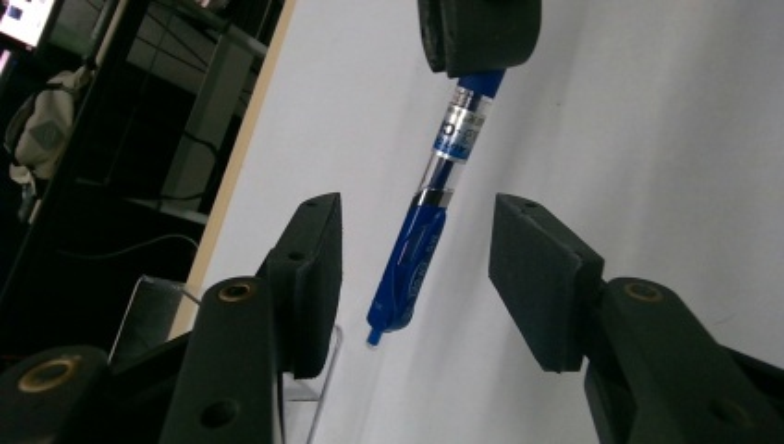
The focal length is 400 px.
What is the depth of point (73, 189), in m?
0.90
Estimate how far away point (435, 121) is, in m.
0.24
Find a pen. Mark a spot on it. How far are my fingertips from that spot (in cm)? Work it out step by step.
Where the fingertips would meet: pixel (426, 248), depth: about 11.4 cm
Pen: pixel (391, 311), depth: about 13.9 cm
Ahead = object depth - fingertip depth = 13.9 - 11.4 = 2.5 cm
Right of the fingertips: about -1.0 cm
Down from the fingertips: about 2.3 cm
Total distance = sqrt(ahead^2 + right^2 + down^2) = sqrt(2.5^2 + (-1.0)^2 + 2.3^2) = 3.5 cm
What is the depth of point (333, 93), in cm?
33.0
